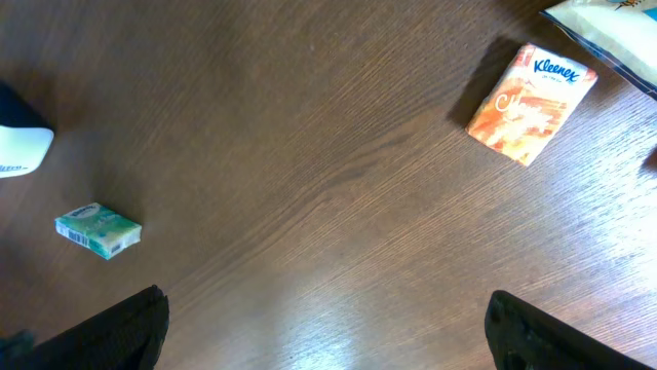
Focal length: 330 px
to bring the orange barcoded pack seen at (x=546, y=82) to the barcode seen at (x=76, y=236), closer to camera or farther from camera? Farther.
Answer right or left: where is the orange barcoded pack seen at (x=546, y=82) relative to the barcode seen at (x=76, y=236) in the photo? Right.
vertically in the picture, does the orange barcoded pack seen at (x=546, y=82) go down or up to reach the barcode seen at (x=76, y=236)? Down.
